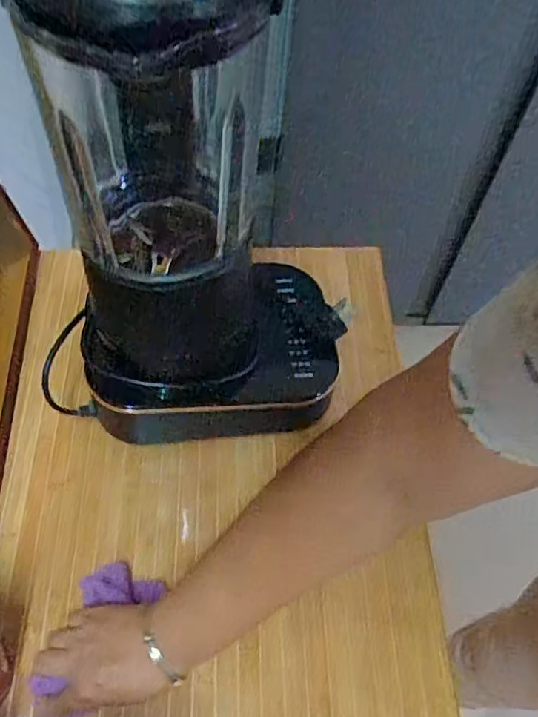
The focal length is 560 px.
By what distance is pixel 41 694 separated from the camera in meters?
0.418

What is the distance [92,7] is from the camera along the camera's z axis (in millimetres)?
373

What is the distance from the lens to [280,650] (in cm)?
47.5

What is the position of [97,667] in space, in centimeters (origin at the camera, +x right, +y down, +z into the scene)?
(-13.2, 23.8, 38.6)

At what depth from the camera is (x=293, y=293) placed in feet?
2.072

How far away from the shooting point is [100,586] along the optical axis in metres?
0.464

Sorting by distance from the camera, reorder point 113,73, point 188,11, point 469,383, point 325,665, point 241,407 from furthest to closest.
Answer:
1. point 241,407
2. point 325,665
3. point 113,73
4. point 188,11
5. point 469,383

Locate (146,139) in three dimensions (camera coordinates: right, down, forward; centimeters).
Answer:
(-10.4, -17.2, 48.4)

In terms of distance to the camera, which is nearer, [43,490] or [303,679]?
[303,679]

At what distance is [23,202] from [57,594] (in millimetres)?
730

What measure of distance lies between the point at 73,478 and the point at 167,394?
0.490ft

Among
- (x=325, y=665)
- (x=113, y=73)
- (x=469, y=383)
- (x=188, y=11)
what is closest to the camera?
(x=469, y=383)

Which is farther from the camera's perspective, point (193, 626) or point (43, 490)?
point (43, 490)

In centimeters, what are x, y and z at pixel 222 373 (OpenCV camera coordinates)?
(-4.8, 1.9, 54.9)

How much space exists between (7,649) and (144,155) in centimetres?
44.4

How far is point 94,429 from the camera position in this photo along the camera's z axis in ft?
1.901

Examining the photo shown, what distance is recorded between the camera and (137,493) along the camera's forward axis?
559 millimetres

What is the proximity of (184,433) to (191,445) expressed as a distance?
0.053ft

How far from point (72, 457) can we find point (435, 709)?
0.418 m

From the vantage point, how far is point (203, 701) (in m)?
0.445

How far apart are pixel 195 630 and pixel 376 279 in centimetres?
49.2

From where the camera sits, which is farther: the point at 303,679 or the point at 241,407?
the point at 241,407

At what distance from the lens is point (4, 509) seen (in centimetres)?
54.7
